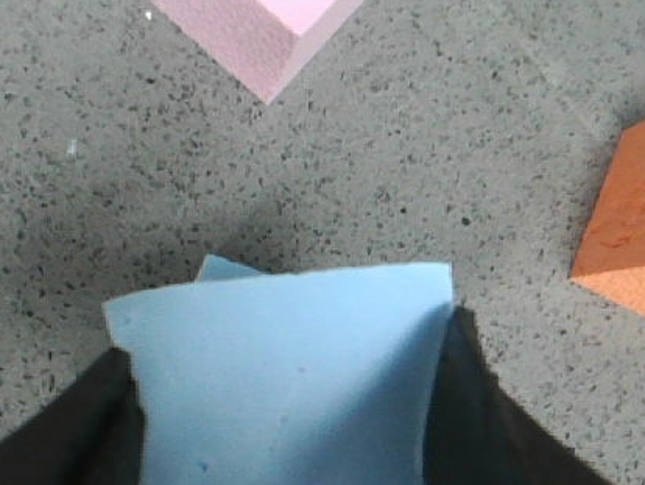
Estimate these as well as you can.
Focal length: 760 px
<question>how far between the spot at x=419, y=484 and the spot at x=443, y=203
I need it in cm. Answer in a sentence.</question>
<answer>distance from the spot at x=419, y=484 to the spot at x=443, y=203 is roughly 16.0 cm</answer>
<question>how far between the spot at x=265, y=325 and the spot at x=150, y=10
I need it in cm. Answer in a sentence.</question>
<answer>distance from the spot at x=265, y=325 to the spot at x=150, y=10 is roughly 17.5 cm</answer>
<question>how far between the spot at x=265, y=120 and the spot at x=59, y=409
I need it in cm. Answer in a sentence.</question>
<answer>distance from the spot at x=265, y=120 to the spot at x=59, y=409 is roughly 17.7 cm</answer>
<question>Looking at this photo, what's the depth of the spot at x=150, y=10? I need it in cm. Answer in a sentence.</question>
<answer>From the lens, the spot at x=150, y=10 is about 25.7 cm away.</answer>
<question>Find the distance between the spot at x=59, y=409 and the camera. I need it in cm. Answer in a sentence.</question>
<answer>From the viewpoint of this photo, the spot at x=59, y=409 is 9.6 cm away.</answer>
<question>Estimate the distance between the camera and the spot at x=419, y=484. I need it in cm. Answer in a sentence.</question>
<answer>The z-distance from the camera to the spot at x=419, y=484 is 12.2 cm.</answer>
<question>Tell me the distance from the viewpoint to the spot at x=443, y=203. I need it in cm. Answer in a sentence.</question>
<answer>Measured from the camera, the spot at x=443, y=203 is 27.1 cm away.</answer>
